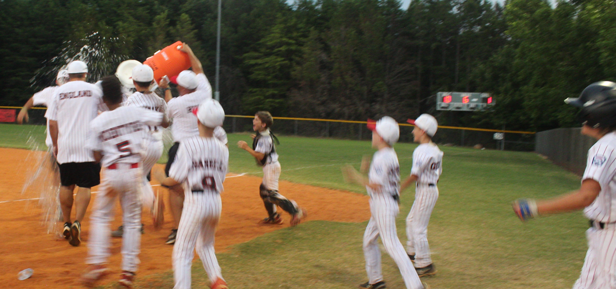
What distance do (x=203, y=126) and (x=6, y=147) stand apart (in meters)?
15.0

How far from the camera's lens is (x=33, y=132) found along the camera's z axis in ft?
81.3

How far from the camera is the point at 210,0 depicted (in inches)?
2176

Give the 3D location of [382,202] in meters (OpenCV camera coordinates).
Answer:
(0.67, 0.52, 4.23)

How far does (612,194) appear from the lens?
9.35ft

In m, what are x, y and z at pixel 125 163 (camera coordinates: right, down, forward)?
(-1.65, 0.17, 4.27)

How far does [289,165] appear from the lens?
1517 cm

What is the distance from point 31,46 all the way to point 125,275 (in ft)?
150

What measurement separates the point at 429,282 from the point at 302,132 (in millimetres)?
30942

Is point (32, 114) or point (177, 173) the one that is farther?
point (32, 114)

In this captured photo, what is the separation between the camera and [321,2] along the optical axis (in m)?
53.8

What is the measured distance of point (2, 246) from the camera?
548 centimetres

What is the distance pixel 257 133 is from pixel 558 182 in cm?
1009

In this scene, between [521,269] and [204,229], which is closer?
[204,229]

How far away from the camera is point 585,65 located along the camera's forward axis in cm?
2070

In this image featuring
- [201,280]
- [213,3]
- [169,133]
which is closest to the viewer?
[201,280]

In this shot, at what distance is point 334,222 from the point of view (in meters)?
7.52

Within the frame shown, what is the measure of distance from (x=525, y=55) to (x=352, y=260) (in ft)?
80.9

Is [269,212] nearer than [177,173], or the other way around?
[177,173]

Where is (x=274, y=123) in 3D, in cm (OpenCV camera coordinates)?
(-252, -160, 3531)

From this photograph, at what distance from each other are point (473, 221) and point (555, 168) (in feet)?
39.8

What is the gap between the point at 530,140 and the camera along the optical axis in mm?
32719

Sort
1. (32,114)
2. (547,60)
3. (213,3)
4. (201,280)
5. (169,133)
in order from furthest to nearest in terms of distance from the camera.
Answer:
(213,3), (32,114), (547,60), (169,133), (201,280)
